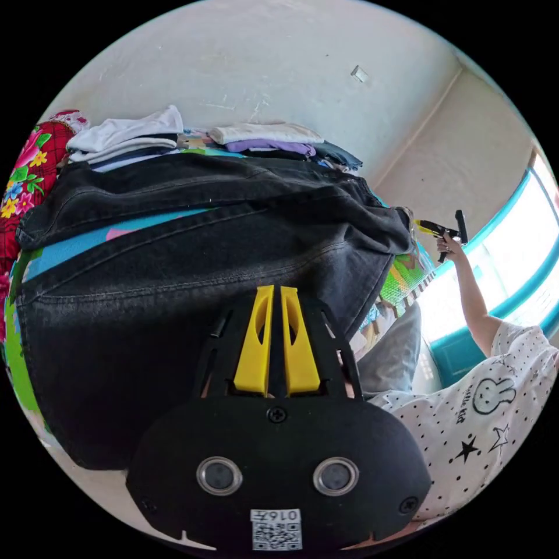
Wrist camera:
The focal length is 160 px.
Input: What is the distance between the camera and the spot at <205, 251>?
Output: 0.216 meters.
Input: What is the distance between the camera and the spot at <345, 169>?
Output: 0.718 meters.
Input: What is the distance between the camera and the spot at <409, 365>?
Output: 0.424 meters.
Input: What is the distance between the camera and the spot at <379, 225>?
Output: 0.353 meters.
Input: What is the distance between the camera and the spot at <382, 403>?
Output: 0.306 meters.
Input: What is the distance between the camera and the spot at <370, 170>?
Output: 1.295 meters.
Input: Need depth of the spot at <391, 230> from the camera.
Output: 0.365 meters.
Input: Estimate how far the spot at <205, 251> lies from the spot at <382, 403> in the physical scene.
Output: 0.514 meters.
